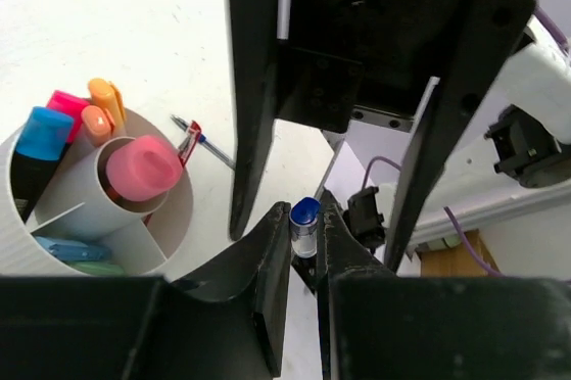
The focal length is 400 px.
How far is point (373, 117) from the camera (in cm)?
21.4
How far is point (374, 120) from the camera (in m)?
0.214
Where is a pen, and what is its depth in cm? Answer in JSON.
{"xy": [180, 122], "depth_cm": 52.0}
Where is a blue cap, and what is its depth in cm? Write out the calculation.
Pixel: (46, 131)
Edges: (34, 159), (55, 111)
Size in pixels = √((55 − 34)² + (159 − 111)²) = 52 px
Actual size ≈ 3.6 cm
Depth = focal length × actual size ÷ size in pixels = 400 × 3.6 ÷ 52 = 27.7 cm
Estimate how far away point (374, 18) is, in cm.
16.5
